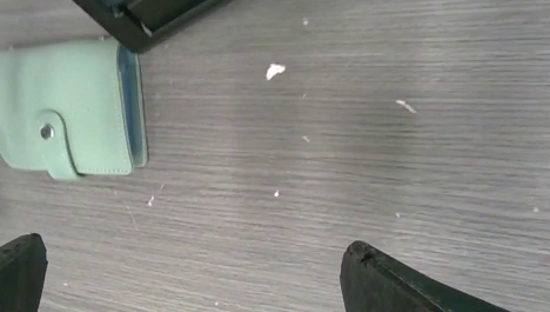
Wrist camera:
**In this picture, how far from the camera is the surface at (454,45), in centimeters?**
23.5 centimeters.

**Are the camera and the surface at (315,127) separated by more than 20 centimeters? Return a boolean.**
True

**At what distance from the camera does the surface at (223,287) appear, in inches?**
11.4 inches.

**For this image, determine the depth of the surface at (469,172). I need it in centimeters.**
24.1 centimeters.

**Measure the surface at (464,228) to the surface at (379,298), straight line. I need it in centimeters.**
13.8 centimeters.

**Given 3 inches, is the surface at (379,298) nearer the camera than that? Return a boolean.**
False

